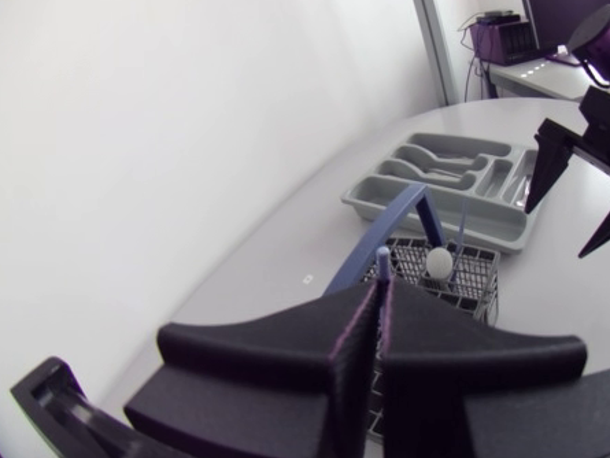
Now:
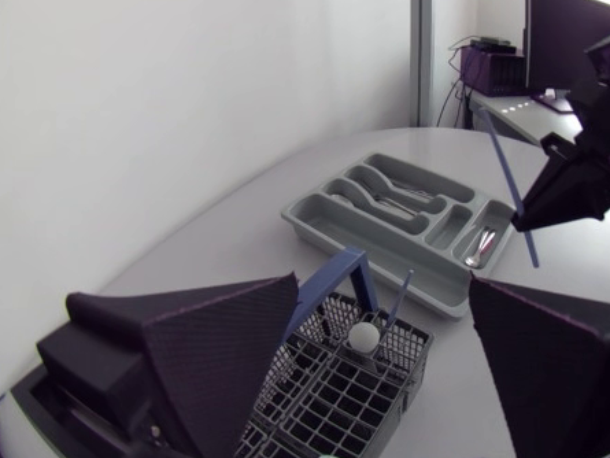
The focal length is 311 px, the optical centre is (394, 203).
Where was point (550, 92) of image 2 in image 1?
[562, 49]
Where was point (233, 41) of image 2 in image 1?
[262, 62]
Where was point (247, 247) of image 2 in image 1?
[315, 237]
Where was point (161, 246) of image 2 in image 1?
[231, 256]
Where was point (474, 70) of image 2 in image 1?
[487, 45]
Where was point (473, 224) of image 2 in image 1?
[515, 174]
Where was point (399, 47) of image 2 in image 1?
[412, 39]
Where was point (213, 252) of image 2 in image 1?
[284, 249]
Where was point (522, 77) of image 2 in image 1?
[532, 40]
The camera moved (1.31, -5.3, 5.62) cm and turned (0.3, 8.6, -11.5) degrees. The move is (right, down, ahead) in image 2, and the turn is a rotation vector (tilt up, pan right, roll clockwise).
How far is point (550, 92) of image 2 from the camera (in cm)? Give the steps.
Match in image 1: (562, 49)
Lens distortion: too large to triangulate
Estimated depth ≈ 133.0 cm
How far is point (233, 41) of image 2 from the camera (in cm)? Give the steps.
Match in image 1: (262, 62)
Lens distortion: too large to triangulate
Estimated depth ≈ 56.8 cm
